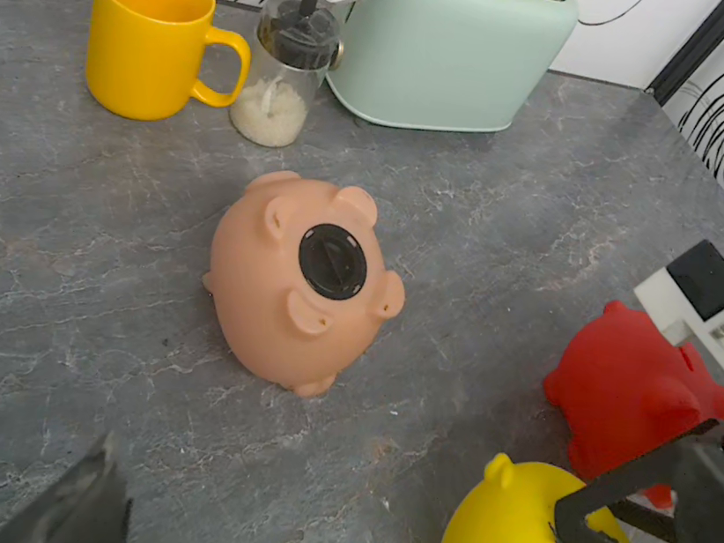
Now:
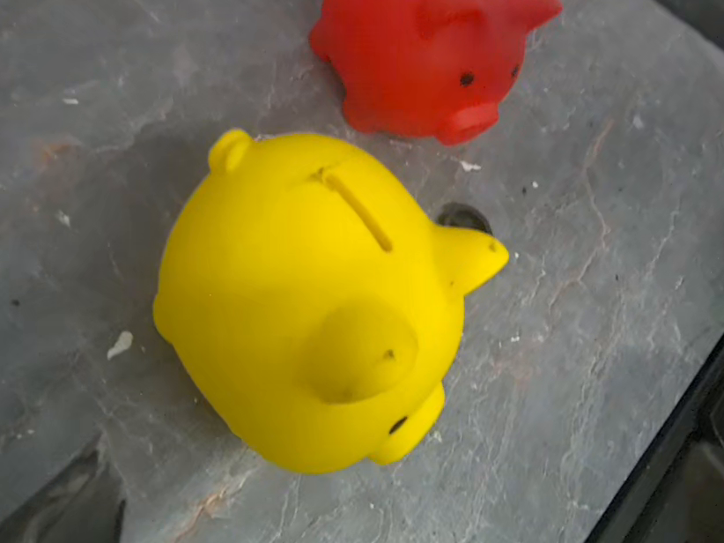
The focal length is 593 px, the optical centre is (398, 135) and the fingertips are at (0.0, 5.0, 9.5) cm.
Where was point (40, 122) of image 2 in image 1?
[376, 426]
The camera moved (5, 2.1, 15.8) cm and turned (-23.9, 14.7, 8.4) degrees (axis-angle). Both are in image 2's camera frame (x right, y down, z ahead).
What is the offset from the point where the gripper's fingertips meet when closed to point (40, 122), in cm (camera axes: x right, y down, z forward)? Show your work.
Match in image 1: (376, 426)
Lens distortion: small
With the camera's turn undone = (376, 426) rotated by (23.9, -14.7, -8.4) degrees = (251, 174)
Shift in x = 251 − 40 = 211 px
Pixels from centre = 251 − 398 = -147 px
Depth = (focal length × move right − pixels from centre × move ahead) / shift = (593 × 5 − (-147) × 15.8) / 211 = (2965 − (-2322.6)) / 211 = 5287.6 / 211 = 25.1 cm
Right of the camera = (x − centre x) × depth / focal length = (40 − 398) × 25.1 / 593 = -15.2 cm
Down from the camera = (y − centre y) × depth / focal length = (122 − 135) × 25.1 / 593 = -0.6 cm
Offset = (right, down, depth) − fingertips = (-15.2, -0.6, 25.1) − (0.0, 5.0, 9.5) = (-15.2, -5.6, 15.6) cm
If I closed now, would that point be between the fingertips? no
